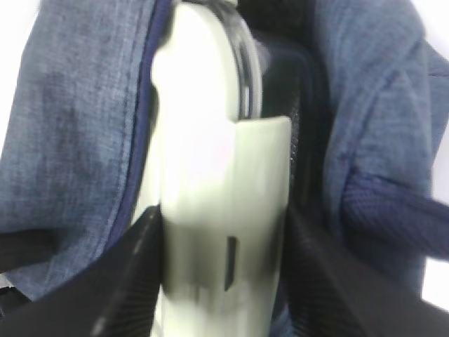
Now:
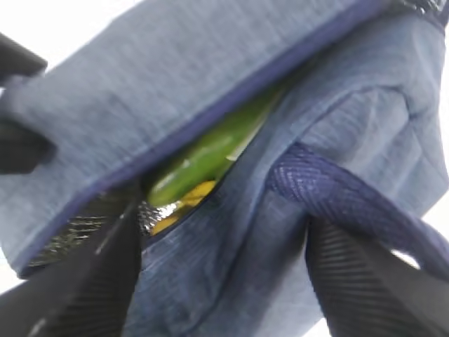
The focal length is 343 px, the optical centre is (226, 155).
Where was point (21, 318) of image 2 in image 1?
on the gripper
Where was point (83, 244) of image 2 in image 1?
on the gripper
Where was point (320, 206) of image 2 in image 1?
moved
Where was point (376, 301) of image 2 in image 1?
on the gripper
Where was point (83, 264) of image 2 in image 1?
on the gripper
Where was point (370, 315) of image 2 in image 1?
on the gripper
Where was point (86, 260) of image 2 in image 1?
on the gripper
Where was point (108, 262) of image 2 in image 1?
on the gripper
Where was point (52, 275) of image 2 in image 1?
on the gripper
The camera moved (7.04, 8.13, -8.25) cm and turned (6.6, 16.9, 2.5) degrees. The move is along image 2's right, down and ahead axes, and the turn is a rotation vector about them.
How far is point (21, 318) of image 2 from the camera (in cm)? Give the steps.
Same point in image 1: it moves with the camera, so can't triangulate
Depth by eye ≈ 6.1 cm
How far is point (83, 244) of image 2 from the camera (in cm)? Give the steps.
Same point in image 1: it moves with the camera, so can't triangulate
Depth by eye ≈ 9.0 cm
